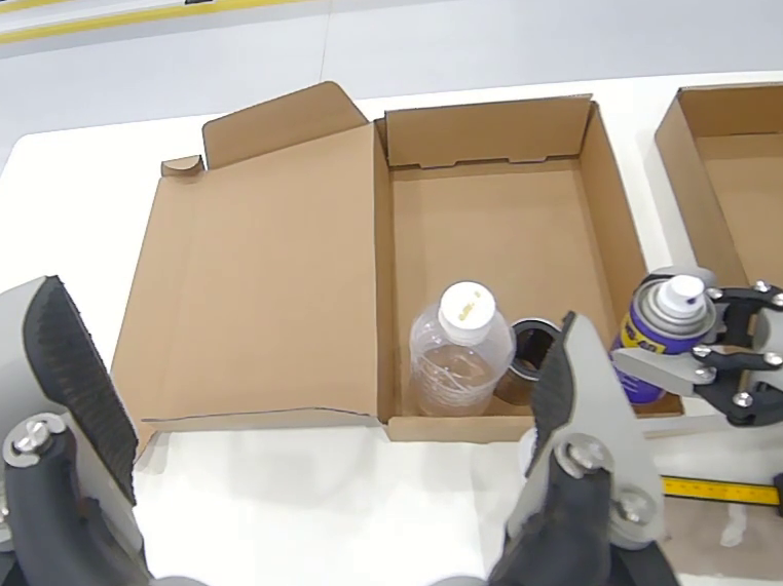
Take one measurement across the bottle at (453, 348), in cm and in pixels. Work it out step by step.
Real span ≈ 6.7 cm
Opposite edges: (410, 348), (514, 348)
Apparent span = 514 - 410 = 104 px
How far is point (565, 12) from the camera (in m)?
1.826
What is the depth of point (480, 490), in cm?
39.6
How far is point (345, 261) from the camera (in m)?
0.443
